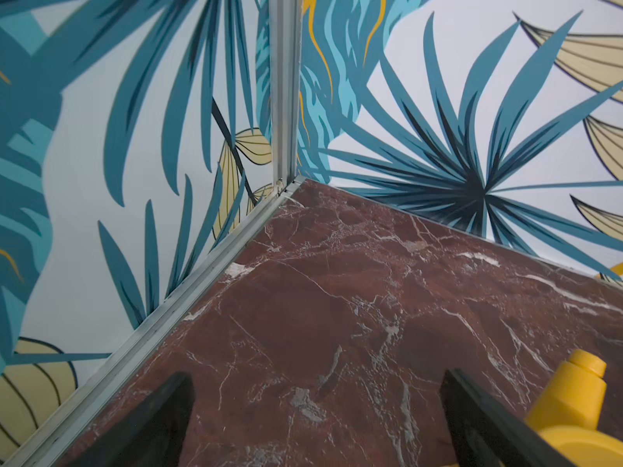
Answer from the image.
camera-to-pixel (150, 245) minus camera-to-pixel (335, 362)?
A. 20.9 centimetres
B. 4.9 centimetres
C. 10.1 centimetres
B
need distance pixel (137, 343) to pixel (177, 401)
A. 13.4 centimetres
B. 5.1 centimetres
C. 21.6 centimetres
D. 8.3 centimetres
C
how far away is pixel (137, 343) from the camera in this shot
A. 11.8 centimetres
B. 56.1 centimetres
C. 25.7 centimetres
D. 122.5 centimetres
C
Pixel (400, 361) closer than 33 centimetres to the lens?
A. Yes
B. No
A
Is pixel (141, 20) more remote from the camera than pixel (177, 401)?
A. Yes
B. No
A
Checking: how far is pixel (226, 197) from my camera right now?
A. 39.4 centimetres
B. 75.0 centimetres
A
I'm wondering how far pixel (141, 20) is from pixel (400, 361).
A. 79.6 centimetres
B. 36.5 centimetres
B
